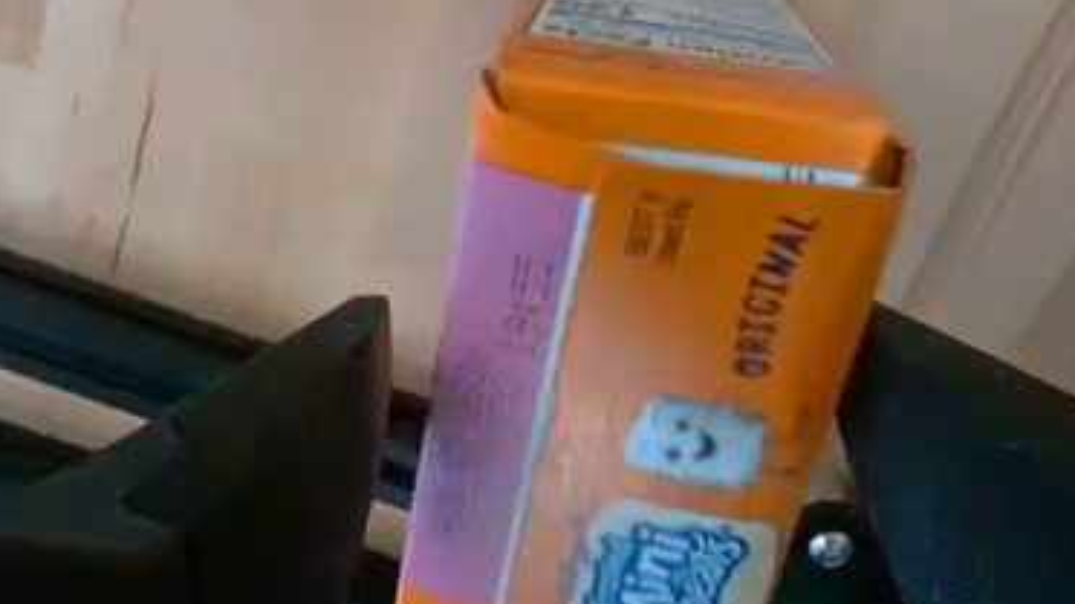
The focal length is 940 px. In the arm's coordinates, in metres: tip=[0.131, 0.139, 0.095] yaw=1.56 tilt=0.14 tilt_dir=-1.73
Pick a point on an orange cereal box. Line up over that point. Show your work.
Orange cereal box: pixel (663, 434)
Going straight down, the gripper lands at: (623, 344)
Gap right in the picture ≈ 0.004 m
Gap up in the picture ≈ 0.000 m
Picture right, in the arm's axes = (cos(yaw), sin(yaw)) = (cos(1.56), sin(1.56)) = (0.011, 1.000)
Picture up, in the arm's axes = (-sin(yaw), cos(yaw)) = (-1.000, 0.011)
Move = gap right × picture right + gap up × picture up = 0.004 × (0.011, 1.000) + 0.000 × (-1.000, 0.011) = (0.000, 0.004) m
Target = tip + move = (0.131, 0.139) + (0.000, 0.004) = (0.131, 0.143) m
Length of the move = √(0.000² + 0.004²) = 0.004 m
Lined up before moving (within 0.02 m)? 0.004 < 0.02, so yes
